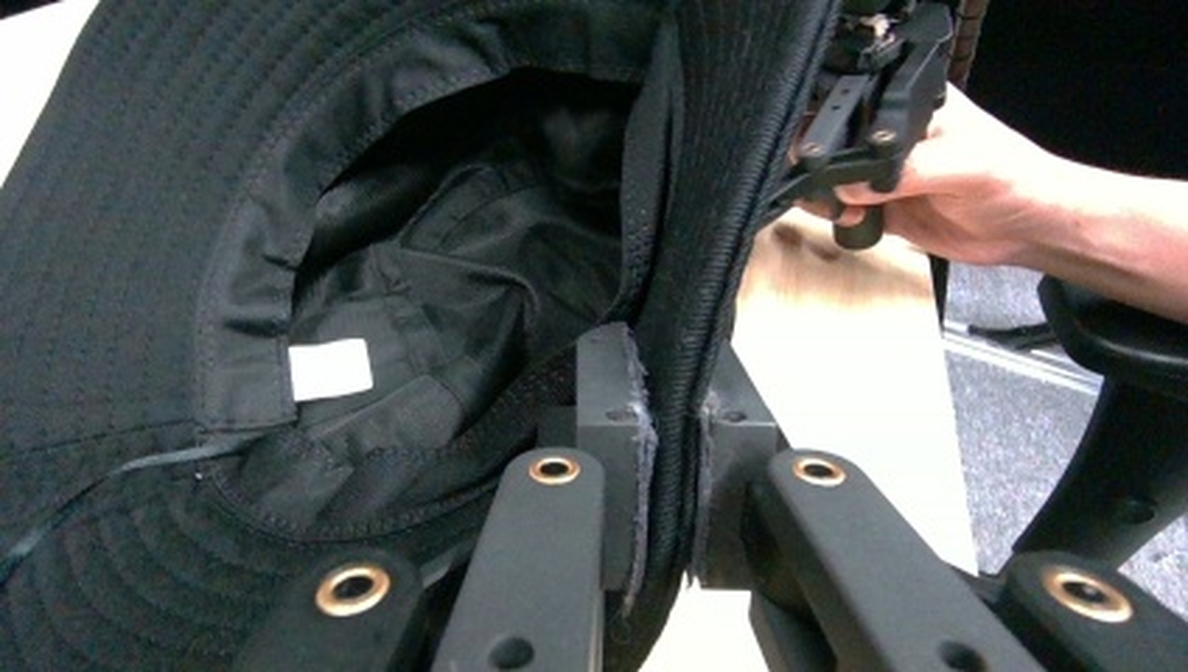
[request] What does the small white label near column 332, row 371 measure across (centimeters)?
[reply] Approximately 2.8 centimeters
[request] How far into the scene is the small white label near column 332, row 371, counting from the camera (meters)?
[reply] Approximately 0.236 meters
